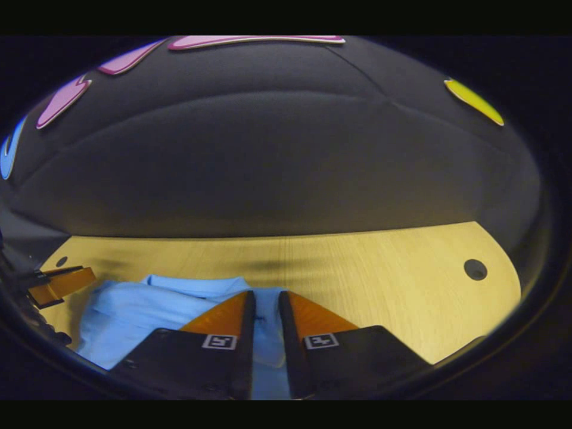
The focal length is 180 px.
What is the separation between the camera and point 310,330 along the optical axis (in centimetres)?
7.9

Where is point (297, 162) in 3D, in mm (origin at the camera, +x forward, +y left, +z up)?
(216, -16, 73)

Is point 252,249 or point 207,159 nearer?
point 207,159

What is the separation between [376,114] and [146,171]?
0.322 meters

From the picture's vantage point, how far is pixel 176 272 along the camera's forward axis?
235 mm

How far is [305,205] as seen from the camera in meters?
0.271

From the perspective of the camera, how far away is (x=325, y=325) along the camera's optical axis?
0.084 meters

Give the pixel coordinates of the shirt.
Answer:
(143, 316)

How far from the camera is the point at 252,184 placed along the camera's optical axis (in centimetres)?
23.7

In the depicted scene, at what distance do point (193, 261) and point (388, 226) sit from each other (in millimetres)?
370

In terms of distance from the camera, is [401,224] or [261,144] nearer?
[261,144]

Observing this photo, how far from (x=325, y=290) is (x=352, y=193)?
16.0cm

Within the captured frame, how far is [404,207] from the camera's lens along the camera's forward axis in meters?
0.278

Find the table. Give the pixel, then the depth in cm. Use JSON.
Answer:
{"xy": [388, 286], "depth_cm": 20.5}

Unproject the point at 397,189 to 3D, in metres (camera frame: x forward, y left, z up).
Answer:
(0.249, -0.186, 0.051)

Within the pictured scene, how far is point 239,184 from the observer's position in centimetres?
23.6

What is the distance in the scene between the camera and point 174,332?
0.056m

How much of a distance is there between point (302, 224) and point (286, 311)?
0.679ft
